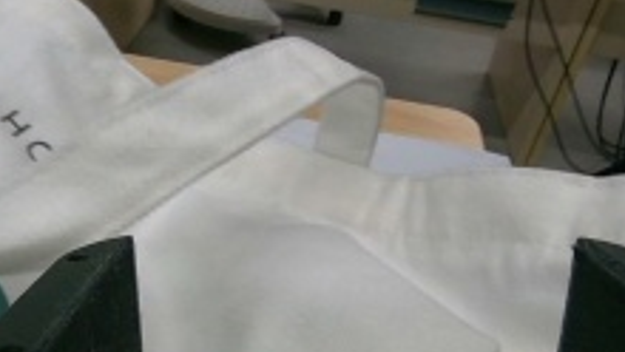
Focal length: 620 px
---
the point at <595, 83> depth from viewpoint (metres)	1.50
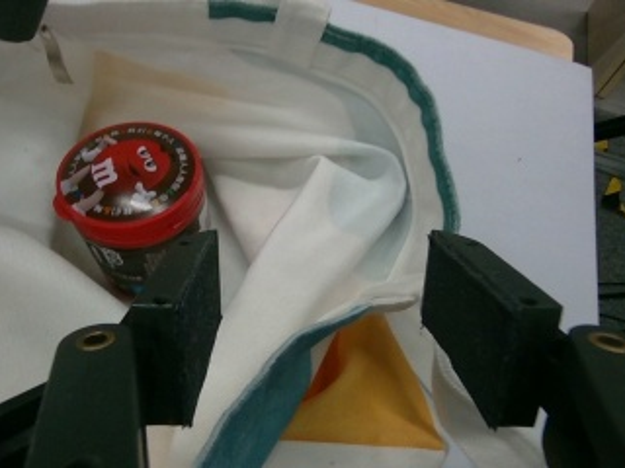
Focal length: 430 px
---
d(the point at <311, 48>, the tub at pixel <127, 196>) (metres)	0.11
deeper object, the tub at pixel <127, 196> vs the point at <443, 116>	point at <443, 116>
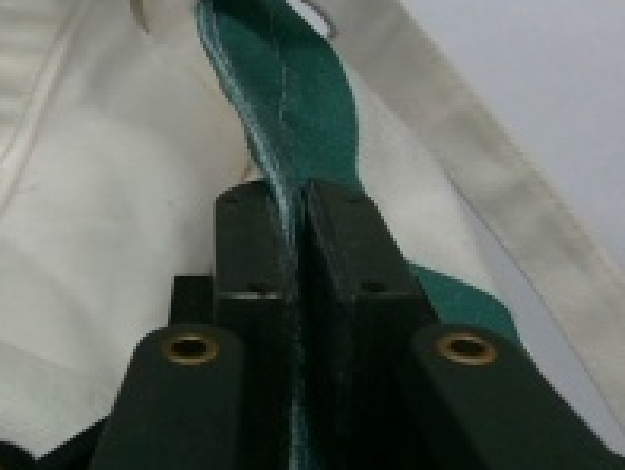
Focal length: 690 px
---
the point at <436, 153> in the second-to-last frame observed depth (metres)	0.19
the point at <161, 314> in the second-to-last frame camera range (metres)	0.07
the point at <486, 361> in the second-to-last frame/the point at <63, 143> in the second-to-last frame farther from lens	point at <63, 143> in the second-to-last frame
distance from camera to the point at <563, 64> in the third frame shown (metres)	0.37
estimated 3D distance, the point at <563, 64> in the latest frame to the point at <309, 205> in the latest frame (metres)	0.31
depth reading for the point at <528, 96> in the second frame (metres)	0.37
